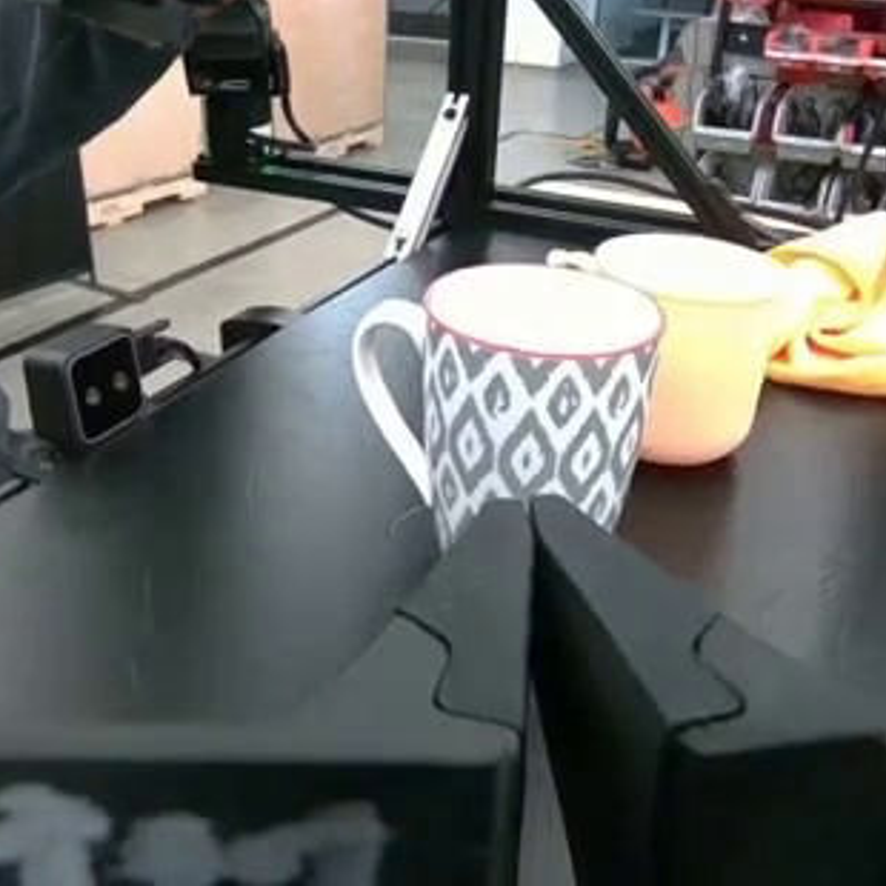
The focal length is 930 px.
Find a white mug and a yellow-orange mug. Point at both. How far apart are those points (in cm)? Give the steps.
White mug: pixel (533, 338), depth ~ 30.1 cm
Yellow-orange mug: pixel (718, 287), depth ~ 40.1 cm
Difference in the image plane ~ 9.5 cm
Depth difference = 40.1 - 30.1 = 10.0 cm
Total distance = sqrt(difference in the image plane**2 + depth difference**2) = sqrt(9.5**2 + 10.0**2) = 13.8 cm
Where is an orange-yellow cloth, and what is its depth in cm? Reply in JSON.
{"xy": [870, 347], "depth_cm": 53.0}
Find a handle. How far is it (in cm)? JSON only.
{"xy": [401, 315], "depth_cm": 33.5}
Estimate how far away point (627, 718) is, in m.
0.07
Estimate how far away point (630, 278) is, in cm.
40.3
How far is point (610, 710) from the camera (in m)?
0.07
